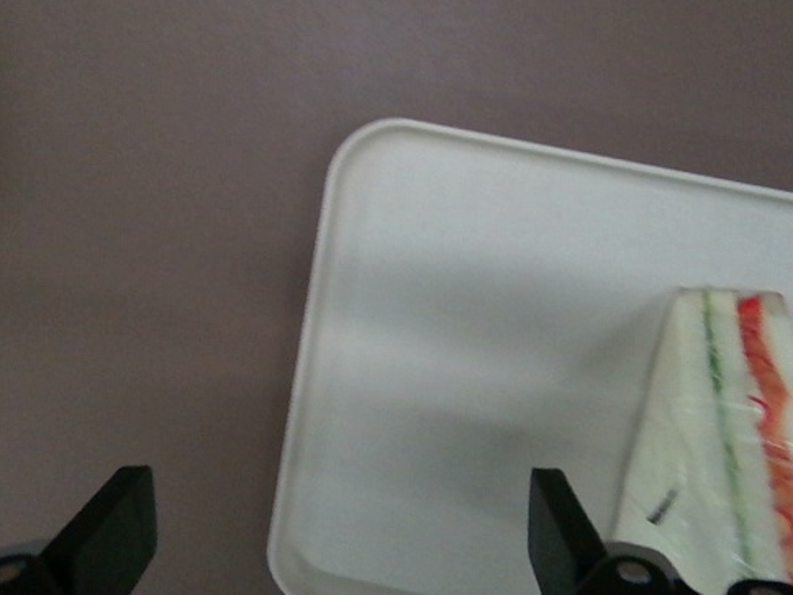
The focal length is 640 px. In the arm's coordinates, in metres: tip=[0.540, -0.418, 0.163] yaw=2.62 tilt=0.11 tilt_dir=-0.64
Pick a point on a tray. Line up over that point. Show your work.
Tray: pixel (456, 346)
Where the gripper would land: (404, 327)
Gap right in the image ≈ 0.027 m
Gap up in the image ≈ -0.010 m
Image right, in the arm's axes = (cos(yaw), sin(yaw)) = (cos(2.62), sin(2.62)) = (-0.867, 0.498)
Image up, in the arm's axes = (-sin(yaw), cos(yaw)) = (-0.498, -0.867)
Move = gap right * image right + gap up * image up = 0.027 * (-0.867, 0.498) + (-0.010) * (-0.498, -0.867) = (-0.018, 0.022) m
Target = tip + move = (0.540, -0.418) + (-0.018, 0.022) = (0.522, -0.396) m
Length of the move = sqrt((-0.018)^2 + 0.022^2) = 0.028 m
Lined up before moving (within 0.02 m)? 0.028 >= 0.02, so no
